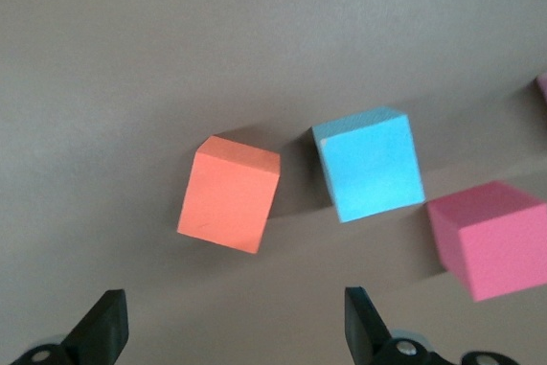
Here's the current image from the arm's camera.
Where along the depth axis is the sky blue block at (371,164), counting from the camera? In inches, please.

I'd say 9.7 inches.

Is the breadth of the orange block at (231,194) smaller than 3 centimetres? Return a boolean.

False

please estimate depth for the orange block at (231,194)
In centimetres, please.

Looks like 25.4 centimetres.

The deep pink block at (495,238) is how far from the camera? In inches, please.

It's about 9.9 inches away.

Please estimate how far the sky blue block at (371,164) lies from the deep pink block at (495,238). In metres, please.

That's roughly 0.102 metres.

